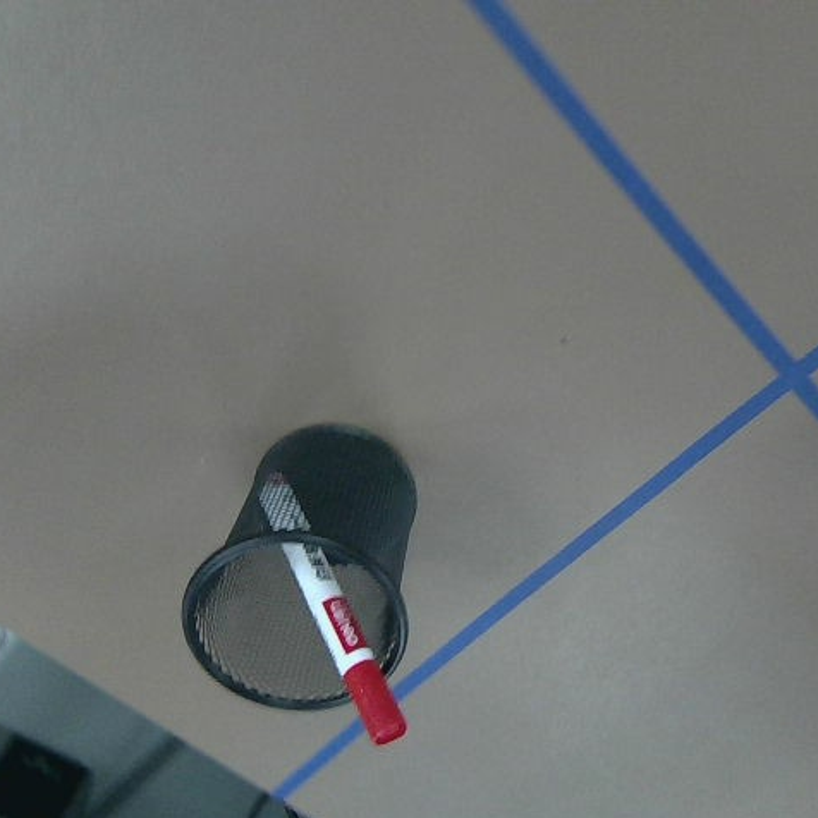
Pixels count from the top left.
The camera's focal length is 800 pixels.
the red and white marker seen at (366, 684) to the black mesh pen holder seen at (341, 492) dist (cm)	8.3
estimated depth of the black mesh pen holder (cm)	35.6
